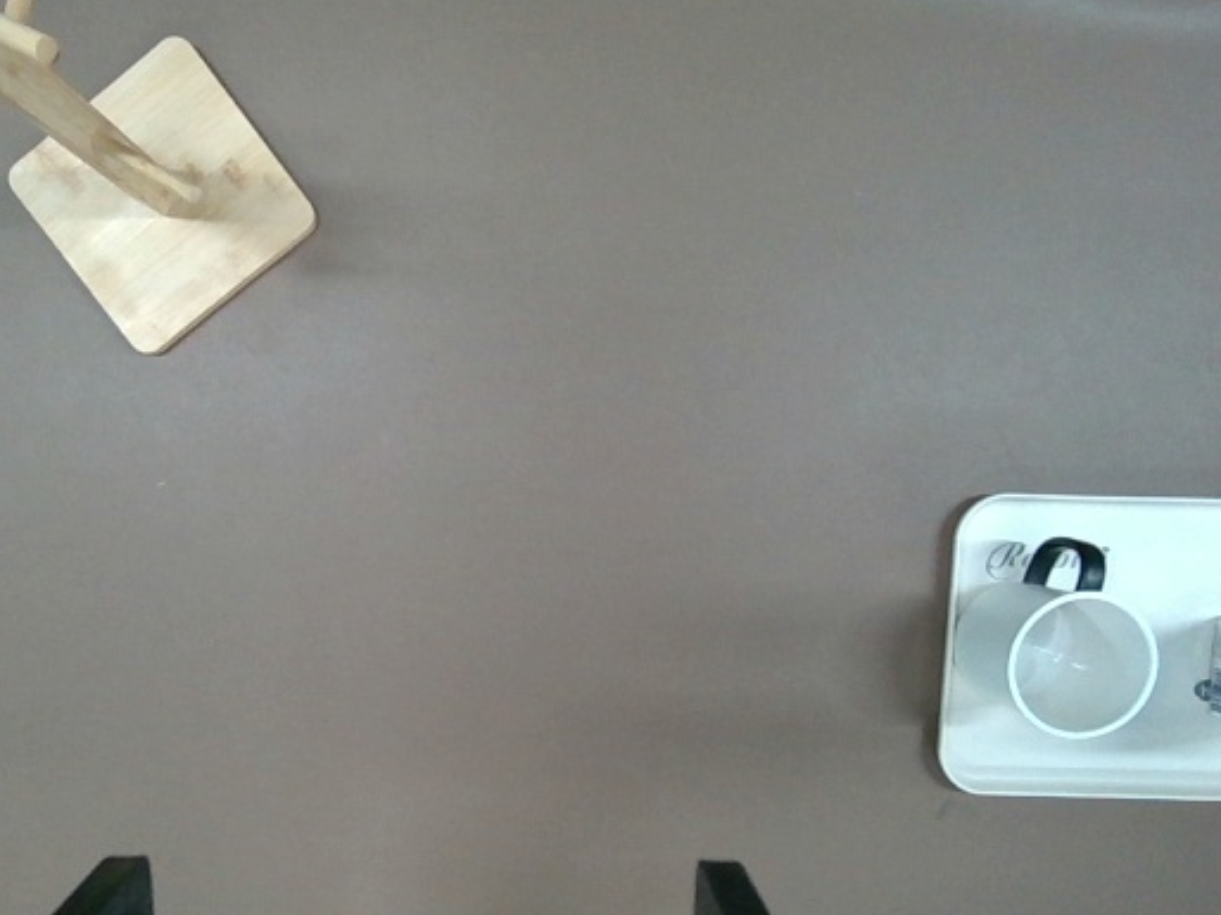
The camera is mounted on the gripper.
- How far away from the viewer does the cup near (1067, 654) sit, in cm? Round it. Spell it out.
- sixty-seven centimetres
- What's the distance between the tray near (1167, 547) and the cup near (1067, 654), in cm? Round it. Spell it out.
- ten centimetres
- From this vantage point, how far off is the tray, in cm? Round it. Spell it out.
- sixty-six centimetres
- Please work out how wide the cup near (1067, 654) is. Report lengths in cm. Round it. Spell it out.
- nine centimetres
